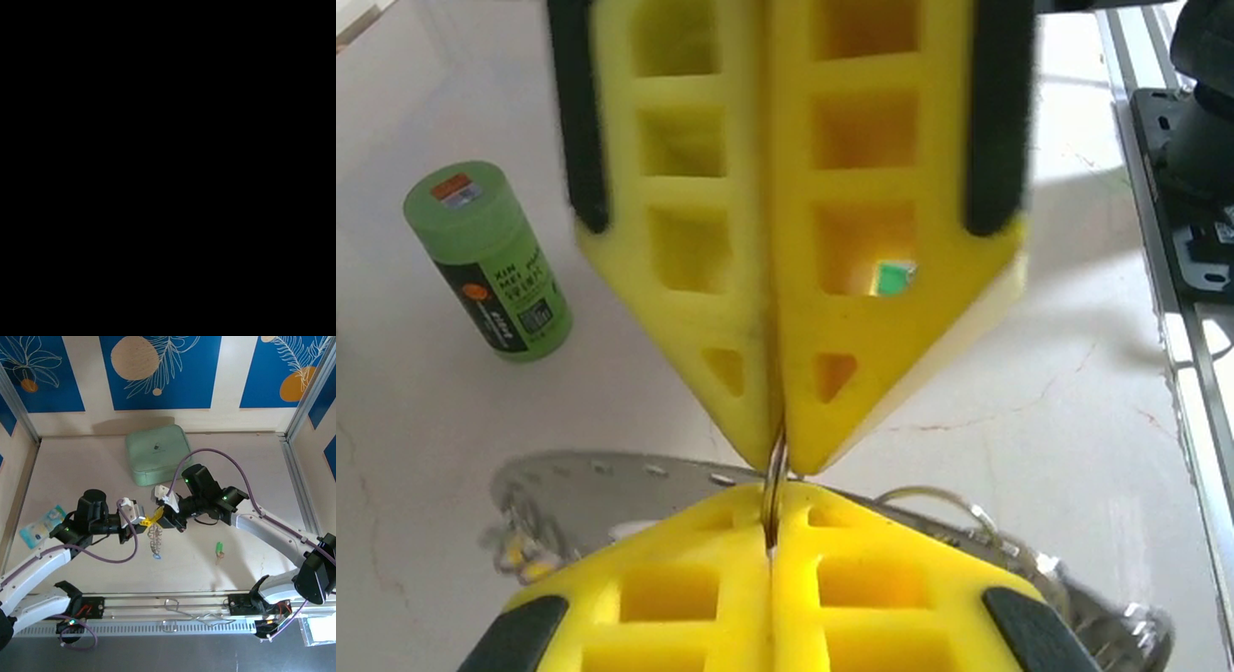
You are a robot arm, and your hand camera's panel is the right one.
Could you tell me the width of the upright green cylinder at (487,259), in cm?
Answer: Measured across, the upright green cylinder at (487,259) comes to 4.7 centimetres.
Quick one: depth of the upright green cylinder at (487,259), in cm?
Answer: Along the camera's viewing axis, the upright green cylinder at (487,259) is 31.9 centimetres out.
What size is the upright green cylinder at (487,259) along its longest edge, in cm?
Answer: The maximum extent of the upright green cylinder at (487,259) is roughly 11.3 centimetres.
